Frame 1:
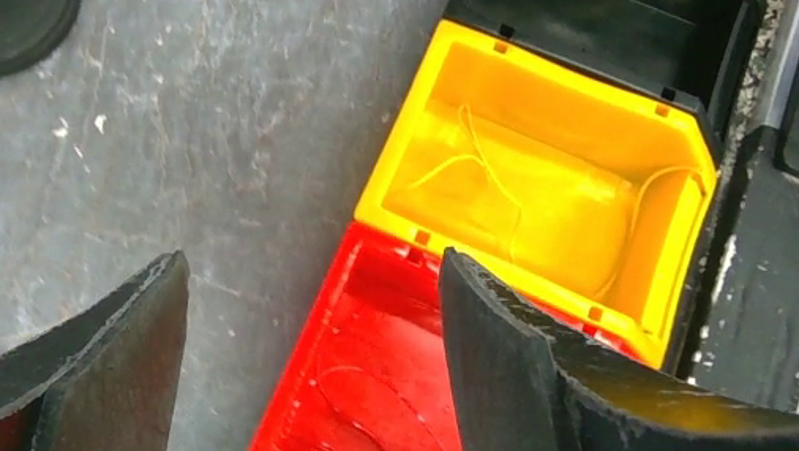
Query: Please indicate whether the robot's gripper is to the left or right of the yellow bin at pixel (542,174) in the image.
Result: left
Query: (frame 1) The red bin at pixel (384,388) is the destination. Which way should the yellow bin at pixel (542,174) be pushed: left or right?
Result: left
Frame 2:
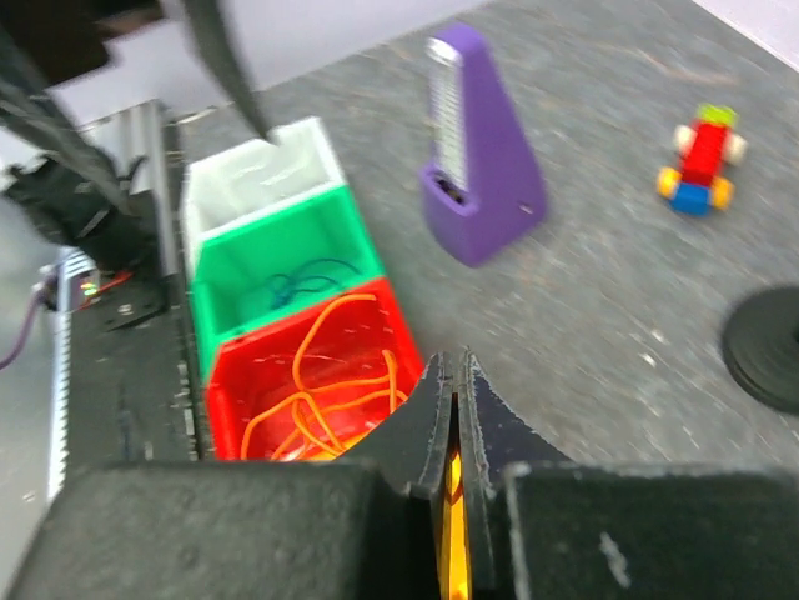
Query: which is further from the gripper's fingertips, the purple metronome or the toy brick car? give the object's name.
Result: toy brick car
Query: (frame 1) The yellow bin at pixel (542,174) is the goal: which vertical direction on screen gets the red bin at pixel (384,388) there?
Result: up
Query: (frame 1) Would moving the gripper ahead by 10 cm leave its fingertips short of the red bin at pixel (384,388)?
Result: No.
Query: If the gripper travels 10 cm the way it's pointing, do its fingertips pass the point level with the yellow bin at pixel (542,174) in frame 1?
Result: No.
